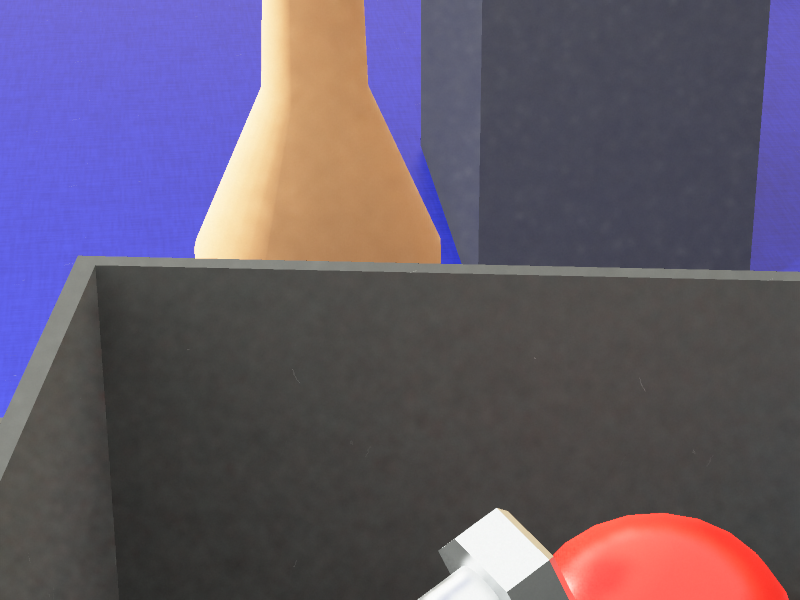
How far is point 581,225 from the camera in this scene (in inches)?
96.96

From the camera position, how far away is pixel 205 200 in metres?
2.797

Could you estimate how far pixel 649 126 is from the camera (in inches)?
95.23

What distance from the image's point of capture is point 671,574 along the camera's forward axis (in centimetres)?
47.9

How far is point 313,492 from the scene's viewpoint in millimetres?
590

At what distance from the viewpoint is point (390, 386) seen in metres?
0.574

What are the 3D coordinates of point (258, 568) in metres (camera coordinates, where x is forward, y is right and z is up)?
(0.602, -0.040, -0.076)

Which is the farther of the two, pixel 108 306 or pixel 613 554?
pixel 108 306

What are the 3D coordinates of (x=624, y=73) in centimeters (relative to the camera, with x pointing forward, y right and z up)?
(238.7, 25.1, 25.4)

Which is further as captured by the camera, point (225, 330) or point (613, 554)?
point (225, 330)

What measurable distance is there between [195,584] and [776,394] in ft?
0.564

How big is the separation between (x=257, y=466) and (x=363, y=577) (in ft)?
0.150

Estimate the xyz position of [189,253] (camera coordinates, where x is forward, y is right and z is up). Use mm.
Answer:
(2647, -261, 58)

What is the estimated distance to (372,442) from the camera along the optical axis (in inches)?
22.92

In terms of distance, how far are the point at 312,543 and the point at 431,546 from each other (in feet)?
0.110

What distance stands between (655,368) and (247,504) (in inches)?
4.72

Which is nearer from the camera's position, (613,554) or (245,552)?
(613,554)

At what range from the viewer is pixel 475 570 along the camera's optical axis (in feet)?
1.527

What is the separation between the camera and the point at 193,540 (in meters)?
0.599

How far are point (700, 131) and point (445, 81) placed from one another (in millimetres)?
379

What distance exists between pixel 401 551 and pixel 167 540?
66 millimetres
